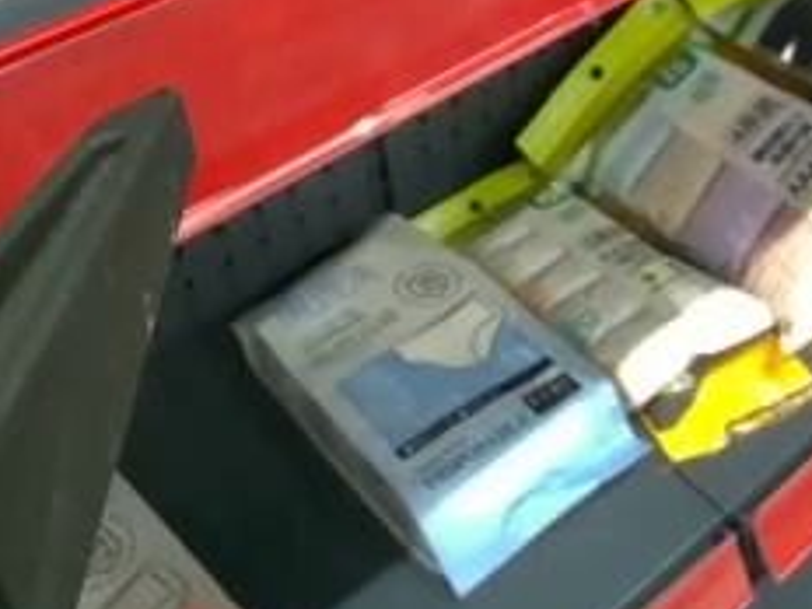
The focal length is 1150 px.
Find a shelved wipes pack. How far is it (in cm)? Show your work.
Location: (460, 411)
Endpoints: (344, 470), (531, 312)
Size in the image = √((531 − 344)² + (470 − 312)²) = 245 px
Physical size ≈ 12.8 cm
Distance = focal length × physical size / size in the image = 1150 × 12.8 / 245 = 60.1 cm
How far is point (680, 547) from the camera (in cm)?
57.3
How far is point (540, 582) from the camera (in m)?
0.555
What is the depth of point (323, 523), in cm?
57.3
